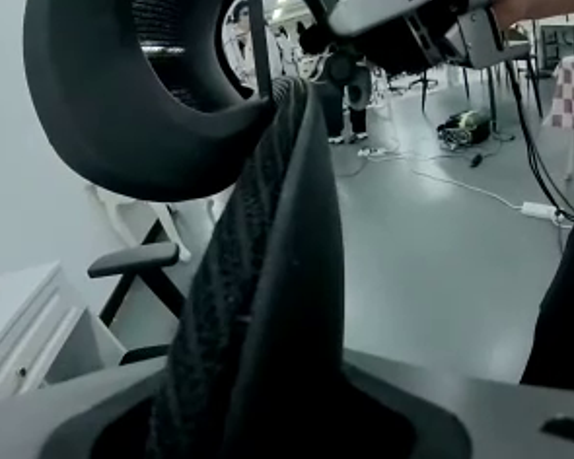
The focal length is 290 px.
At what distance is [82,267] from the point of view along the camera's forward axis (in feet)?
4.702

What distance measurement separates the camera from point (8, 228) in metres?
0.932

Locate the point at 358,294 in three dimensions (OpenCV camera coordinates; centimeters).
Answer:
(34.9, 31.6, 142.0)

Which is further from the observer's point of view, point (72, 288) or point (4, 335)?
point (72, 288)

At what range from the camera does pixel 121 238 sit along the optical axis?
188.0cm

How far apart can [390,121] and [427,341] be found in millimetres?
2797

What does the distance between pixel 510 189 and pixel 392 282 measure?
3.437 feet

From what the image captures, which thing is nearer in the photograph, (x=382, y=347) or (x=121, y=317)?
(x=382, y=347)

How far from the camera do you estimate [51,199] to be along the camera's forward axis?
4.115 feet

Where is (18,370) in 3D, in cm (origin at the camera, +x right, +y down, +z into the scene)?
(-56.8, 33.2, 45.9)

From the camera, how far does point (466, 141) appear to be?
221.7cm

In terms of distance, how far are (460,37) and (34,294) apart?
2.964 feet

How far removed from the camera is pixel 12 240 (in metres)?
0.946

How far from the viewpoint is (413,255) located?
59.71 inches

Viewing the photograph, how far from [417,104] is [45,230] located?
4096 millimetres

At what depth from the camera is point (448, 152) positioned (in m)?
2.261

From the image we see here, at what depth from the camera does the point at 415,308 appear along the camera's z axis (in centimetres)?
127.1

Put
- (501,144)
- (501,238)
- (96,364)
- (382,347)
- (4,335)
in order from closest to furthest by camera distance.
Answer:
(4,335), (96,364), (382,347), (501,238), (501,144)

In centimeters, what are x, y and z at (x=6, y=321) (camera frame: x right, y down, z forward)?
(-61.0, 22.9, 47.2)

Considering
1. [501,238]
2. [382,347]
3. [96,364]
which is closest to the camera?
[96,364]

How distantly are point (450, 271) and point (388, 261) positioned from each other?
0.314 metres

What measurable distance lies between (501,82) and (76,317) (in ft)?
16.429

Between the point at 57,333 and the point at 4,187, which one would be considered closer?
the point at 57,333
